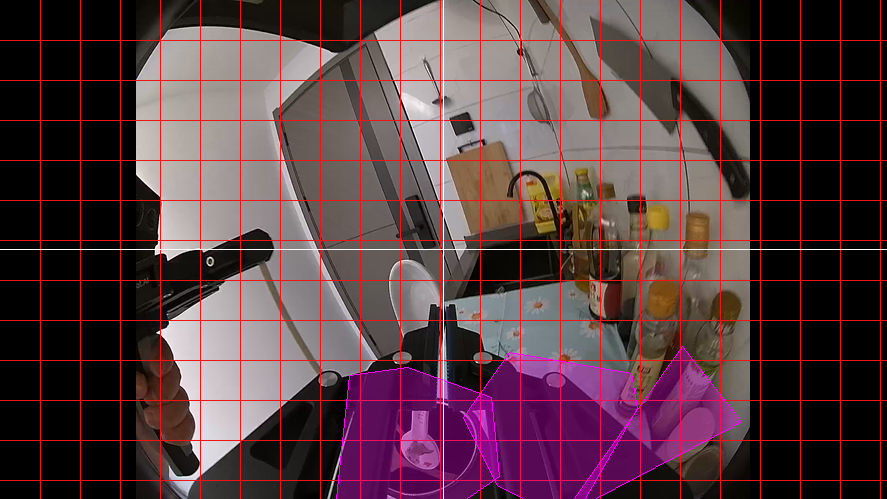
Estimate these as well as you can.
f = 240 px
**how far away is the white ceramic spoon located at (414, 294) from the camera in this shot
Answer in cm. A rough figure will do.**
approximately 14 centimeters

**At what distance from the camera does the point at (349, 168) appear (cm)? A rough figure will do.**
approximately 118 centimeters

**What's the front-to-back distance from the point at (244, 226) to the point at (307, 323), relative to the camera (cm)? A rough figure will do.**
approximately 31 centimeters

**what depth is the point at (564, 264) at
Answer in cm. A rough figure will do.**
approximately 63 centimeters

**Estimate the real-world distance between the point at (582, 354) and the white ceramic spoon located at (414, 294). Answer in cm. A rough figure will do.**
approximately 36 centimeters

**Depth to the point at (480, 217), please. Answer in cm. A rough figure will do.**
approximately 104 centimeters

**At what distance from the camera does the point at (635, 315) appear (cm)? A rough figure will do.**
approximately 25 centimeters

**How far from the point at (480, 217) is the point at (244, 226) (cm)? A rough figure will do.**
approximately 133 centimeters

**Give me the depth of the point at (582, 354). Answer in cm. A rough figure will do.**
approximately 33 centimeters

